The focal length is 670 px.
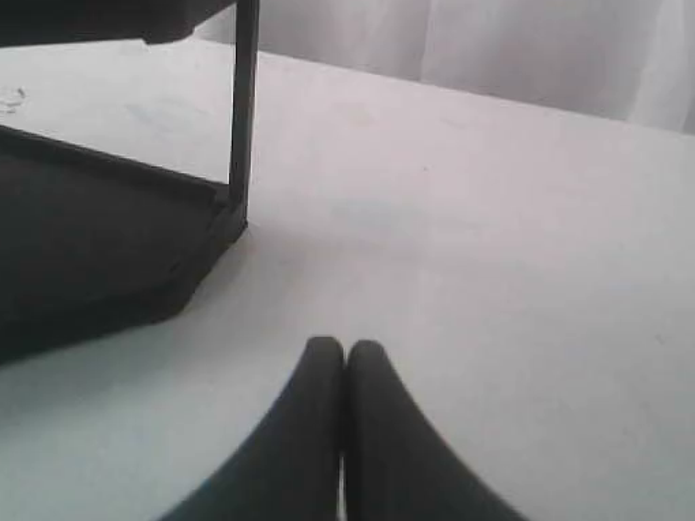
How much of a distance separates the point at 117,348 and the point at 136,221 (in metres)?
0.111

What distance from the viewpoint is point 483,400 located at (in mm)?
333

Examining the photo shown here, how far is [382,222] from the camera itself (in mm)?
456

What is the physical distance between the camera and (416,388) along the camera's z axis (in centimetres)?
33.7

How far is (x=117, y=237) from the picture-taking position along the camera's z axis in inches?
16.45

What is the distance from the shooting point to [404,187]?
0.497 metres

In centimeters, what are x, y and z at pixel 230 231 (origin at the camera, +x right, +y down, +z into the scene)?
(-7.3, -1.9, 42.2)

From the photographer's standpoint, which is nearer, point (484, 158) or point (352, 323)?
point (352, 323)

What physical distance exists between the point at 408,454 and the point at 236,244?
0.357 metres

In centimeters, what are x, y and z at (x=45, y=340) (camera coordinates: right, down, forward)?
(-15.4, 4.0, 34.9)

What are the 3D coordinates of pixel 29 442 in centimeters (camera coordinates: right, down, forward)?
(-13.8, 7.9, 30.1)

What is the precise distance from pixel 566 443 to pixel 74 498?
212 mm

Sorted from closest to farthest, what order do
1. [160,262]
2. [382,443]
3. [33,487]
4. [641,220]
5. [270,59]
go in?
1. [382,443]
2. [33,487]
3. [160,262]
4. [641,220]
5. [270,59]

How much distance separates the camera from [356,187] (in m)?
0.494

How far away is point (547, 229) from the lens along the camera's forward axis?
0.457 meters

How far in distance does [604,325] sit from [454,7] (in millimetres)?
436

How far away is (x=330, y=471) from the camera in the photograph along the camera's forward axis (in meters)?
0.077

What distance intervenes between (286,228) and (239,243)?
0.035m

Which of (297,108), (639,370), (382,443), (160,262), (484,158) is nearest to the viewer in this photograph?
(382,443)

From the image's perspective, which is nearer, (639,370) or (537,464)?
(537,464)

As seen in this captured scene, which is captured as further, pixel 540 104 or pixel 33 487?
pixel 540 104

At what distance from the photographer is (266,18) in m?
0.742

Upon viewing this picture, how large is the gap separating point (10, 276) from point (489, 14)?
530 mm
